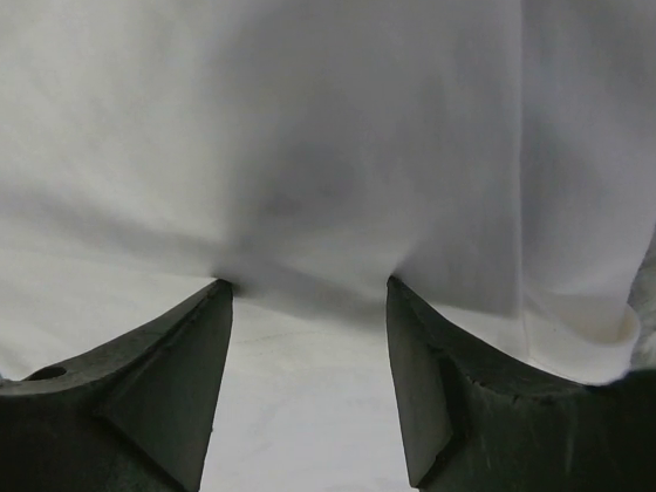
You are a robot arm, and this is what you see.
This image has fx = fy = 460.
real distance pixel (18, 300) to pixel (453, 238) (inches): 6.0
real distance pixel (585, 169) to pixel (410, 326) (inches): 2.5
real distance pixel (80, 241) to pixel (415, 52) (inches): 4.5
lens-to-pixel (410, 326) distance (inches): 4.1
